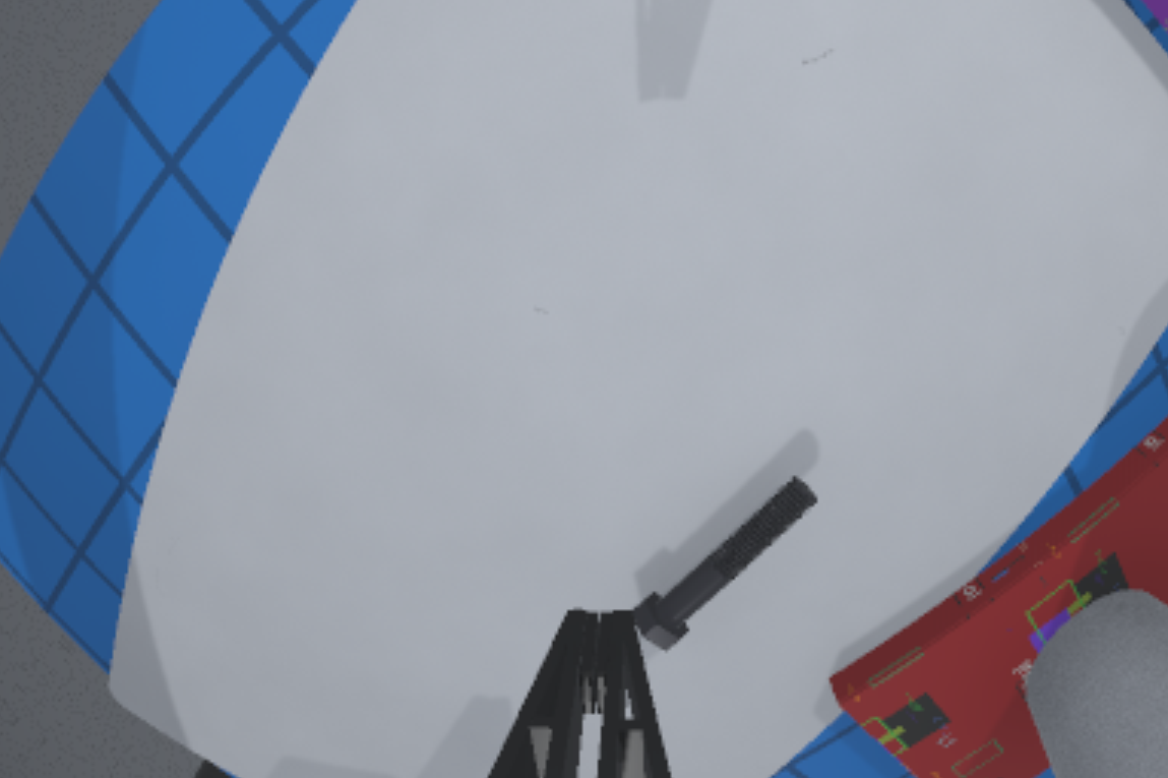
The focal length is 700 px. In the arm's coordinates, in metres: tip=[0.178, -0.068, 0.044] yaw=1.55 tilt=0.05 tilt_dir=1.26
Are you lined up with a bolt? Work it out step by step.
Bolt: pixel (721, 569)
Where the gripper would land: (606, 433)
Gap right in the image ≈ 0.031 m
Gap up in the image ≈ -0.036 m
Image right, in the arm's axes = (cos(yaw), sin(yaw)) = (cos(1.55), sin(1.55)) = (0.021, 1.000)
Image up, in the arm's axes = (-sin(yaw), cos(yaw)) = (-1.000, 0.021)
Move = gap right × image right + gap up × image up = 0.031 × (0.021, 1.000) + (-0.036) × (-1.000, 0.021) = (0.037, 0.030) m
Goal = tip + move = (0.178, -0.068) + (0.037, 0.030) = (0.215, -0.038) m
Length of the move = √(0.037² + 0.030²) = 0.048 m
Lined up (within 0.02 m)? 0.048 ≥ 0.02, so no
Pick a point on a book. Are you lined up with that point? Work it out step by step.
Book: pixel (1074, 559)
Where the gripper would land: (606, 433)
Gap right in the image ≈ 0.148 m
Gap up in the image ≈ -0.046 m
Image right, in the arm's axes = (cos(yaw), sin(yaw)) = (cos(1.55), sin(1.55)) = (0.021, 1.000)
Image up, in the arm's axes = (-sin(yaw), cos(yaw)) = (-1.000, 0.021)
Move = gap right × image right + gap up × image up = 0.148 × (0.021, 1.000) + (-0.046) × (-1.000, 0.021) = (0.049, 0.147) m
Goal = tip + move = (0.178, -0.068) + (0.049, 0.147) = (0.227, 0.079) m
Length of the move = √(0.049² + 0.147²) = 0.155 m
Lined up (within 0.02 m)? 0.155 ≥ 0.02, so no
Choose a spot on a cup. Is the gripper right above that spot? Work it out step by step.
Cup: pixel (1157, 730)
Where the gripper would land: (606, 433)
Gap right in the image ≈ 0.146 m
Gap up in the image ≈ -0.065 m
Image right, in the arm's axes = (cos(yaw), sin(yaw)) = (cos(1.55), sin(1.55)) = (0.021, 1.000)
Image up, in the arm's axes = (-sin(yaw), cos(yaw)) = (-1.000, 0.021)
Move = gap right × image right + gap up × image up = 0.146 × (0.021, 1.000) + (-0.065) × (-1.000, 0.021) = (0.068, 0.145) m
Goal = tip + move = (0.178, -0.068) + (0.068, 0.145) = (0.246, 0.077) m
Length of the move = √(0.068² + 0.145²) = 0.160 m
Lined up (within 0.02 m)? 0.160 ≥ 0.02, so no
